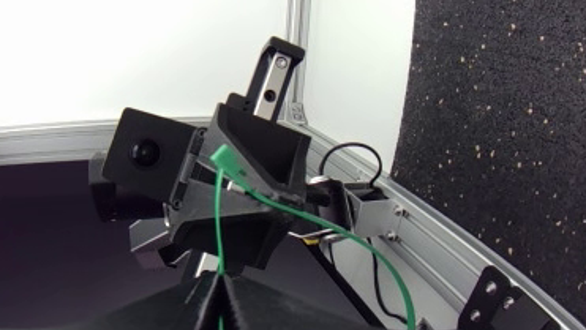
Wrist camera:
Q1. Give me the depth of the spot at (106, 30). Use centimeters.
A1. 62.8 cm or so.

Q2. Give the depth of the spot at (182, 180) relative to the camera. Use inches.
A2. The depth is 7.1 in.

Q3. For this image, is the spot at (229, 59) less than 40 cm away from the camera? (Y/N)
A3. N

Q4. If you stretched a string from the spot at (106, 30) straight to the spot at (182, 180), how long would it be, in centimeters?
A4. Looks like 61.8 cm.

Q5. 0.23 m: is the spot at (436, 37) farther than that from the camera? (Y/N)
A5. Y

